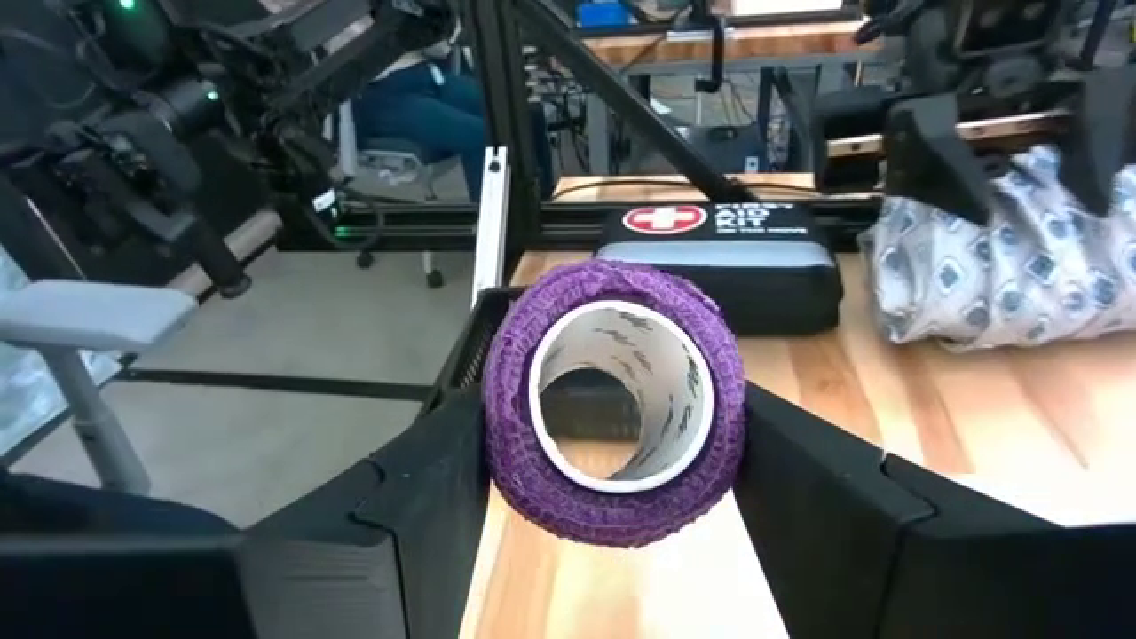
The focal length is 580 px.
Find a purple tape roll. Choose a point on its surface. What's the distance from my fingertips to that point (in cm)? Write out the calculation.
Where the fingertips would meet: pixel (621, 414), depth ~ 10.9 cm
Purple tape roll: pixel (597, 517), depth ~ 8.8 cm
Ahead = object depth - fingertip depth = 8.8 - 10.9 = -2.1 cm
Right of the fingertips ~ -0.6 cm
Down from the fingertips ~ 1.2 cm
Distance = sqrt(ahead**2 + right**2 + down**2) = sqrt((-2.1)**2 + (-0.6)**2 + 1.2**2) = 2.5 cm
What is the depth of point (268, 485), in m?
1.42
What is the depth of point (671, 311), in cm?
9.6
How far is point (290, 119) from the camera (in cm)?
55.1
